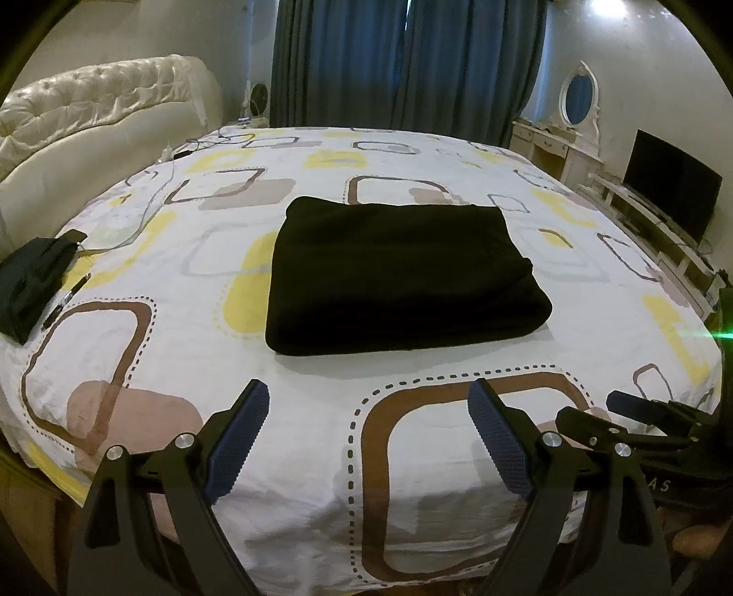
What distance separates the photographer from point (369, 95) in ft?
7.821

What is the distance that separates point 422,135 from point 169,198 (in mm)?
1398

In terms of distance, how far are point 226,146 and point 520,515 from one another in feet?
4.536

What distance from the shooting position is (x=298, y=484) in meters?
0.163

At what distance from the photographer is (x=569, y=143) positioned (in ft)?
5.684

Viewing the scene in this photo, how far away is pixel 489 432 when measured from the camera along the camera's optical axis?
0.091m

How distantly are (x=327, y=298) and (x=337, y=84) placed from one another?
122.77 inches

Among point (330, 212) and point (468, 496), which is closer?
point (468, 496)

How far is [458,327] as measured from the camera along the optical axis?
272mm

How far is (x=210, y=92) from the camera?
1.094m

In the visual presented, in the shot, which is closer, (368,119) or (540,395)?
(540,395)

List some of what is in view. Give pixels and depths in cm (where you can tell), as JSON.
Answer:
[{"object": "cream headboard", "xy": [106, 106]}, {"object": "pen", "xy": [66, 301]}, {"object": "dark pouch", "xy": [32, 284]}, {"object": "pants", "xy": [403, 280], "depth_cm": 26.7}, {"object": "bed", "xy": [458, 459], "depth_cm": 18.4}]

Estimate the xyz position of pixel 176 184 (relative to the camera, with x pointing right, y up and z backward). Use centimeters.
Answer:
(-53.9, 33.8, -59.5)

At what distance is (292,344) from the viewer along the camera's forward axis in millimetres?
246

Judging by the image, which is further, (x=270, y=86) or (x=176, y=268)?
(x=270, y=86)

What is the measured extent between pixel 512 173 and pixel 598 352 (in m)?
0.948

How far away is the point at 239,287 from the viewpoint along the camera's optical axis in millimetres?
305

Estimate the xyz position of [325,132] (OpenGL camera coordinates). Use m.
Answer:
(-0.226, 0.892, -1.236)
